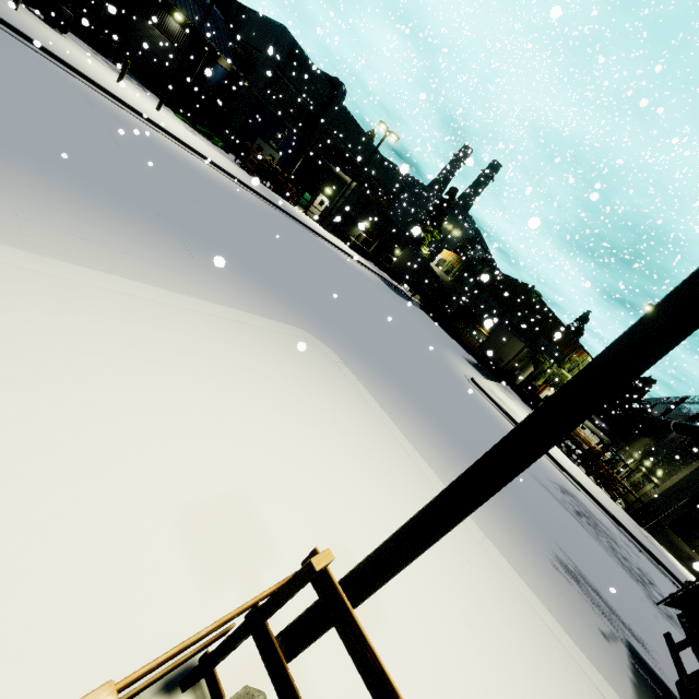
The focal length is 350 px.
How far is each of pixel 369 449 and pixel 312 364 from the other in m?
2.04

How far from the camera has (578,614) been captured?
6.78m

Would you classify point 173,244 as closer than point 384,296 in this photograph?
Yes

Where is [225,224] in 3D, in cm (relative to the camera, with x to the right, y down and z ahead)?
(-414, -417, 1166)

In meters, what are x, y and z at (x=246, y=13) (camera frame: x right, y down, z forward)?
(-8.99, -29.25, 30.44)

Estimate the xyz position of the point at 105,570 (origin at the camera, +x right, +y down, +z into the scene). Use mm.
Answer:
(-1528, 1384, 2188)

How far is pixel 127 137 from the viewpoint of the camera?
11922 millimetres

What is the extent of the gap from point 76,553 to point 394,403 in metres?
7.54

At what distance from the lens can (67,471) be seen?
8.13 feet

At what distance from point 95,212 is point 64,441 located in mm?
5432

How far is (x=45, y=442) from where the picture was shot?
252 centimetres

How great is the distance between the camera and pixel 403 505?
5.07 metres

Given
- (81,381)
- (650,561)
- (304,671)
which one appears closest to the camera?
(304,671)

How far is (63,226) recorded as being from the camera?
5273 mm

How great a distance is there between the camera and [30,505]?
85.8 inches

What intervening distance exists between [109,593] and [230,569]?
2.71ft

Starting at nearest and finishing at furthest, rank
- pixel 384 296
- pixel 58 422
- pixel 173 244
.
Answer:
pixel 58 422, pixel 173 244, pixel 384 296

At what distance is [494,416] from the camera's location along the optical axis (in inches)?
693

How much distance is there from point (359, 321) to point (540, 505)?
28.4 feet

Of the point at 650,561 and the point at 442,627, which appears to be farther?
the point at 650,561

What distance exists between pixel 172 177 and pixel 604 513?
922 inches

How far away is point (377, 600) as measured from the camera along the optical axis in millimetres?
3424

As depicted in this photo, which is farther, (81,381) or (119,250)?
(119,250)
